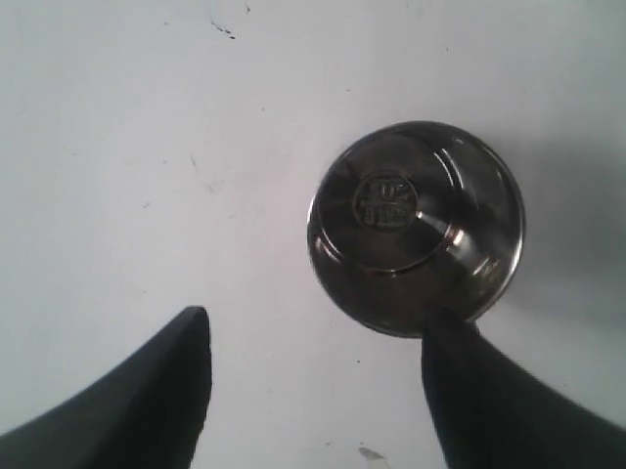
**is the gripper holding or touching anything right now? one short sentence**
It doesn't appear to be holding anything; the dark fingers are apart with nothing between them.

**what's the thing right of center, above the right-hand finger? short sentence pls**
It's a shiny, dark metal cup or bowl with a round embossed mark on its base.

**I'd like to know which is nearer the camera: the point at column 588, row 132 or the point at column 596, row 436.**
The point at column 596, row 436 is in front.

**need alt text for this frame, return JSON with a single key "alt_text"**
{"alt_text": "Wrist camera view of a shiny round metal vessel on a scuffed pale surface, with two dark gripper fingers at the bottom edge."}

**Camera-to-point at column 252, row 283 range?**
Its depth is about 10.7 inches.

**How far is the point at column 289, row 436 from where the picture was taken?**
Around 11.0 inches.

**What's the depth to the round steel vessel located at column 416, row 225?**
The round steel vessel located at column 416, row 225 sits about 9.9 inches away.

